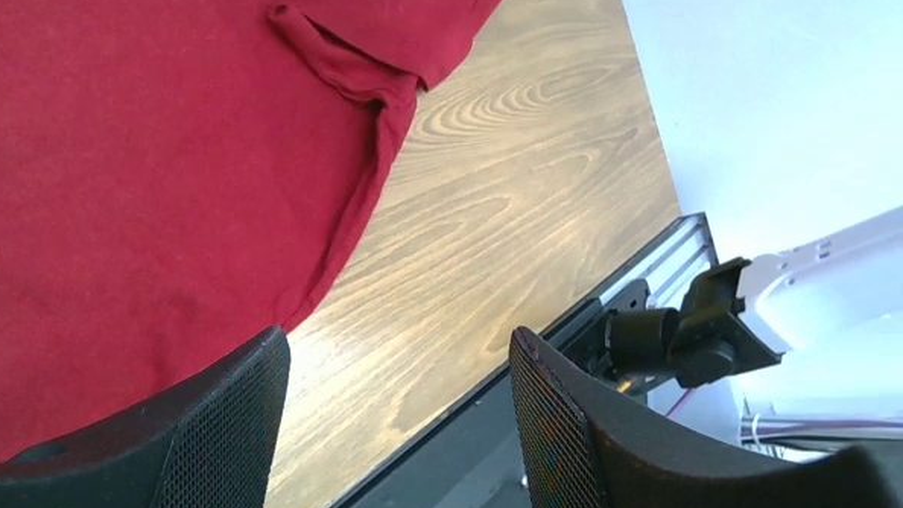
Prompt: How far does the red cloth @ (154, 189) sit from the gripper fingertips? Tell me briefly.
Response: About 190 mm.

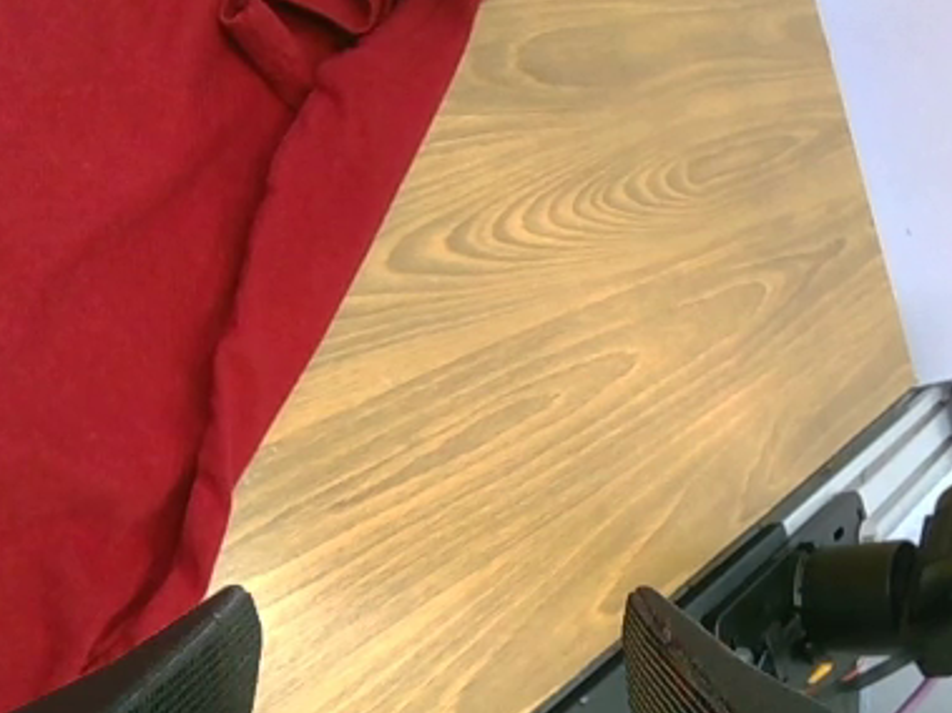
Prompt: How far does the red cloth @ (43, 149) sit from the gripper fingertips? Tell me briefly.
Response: About 207 mm.

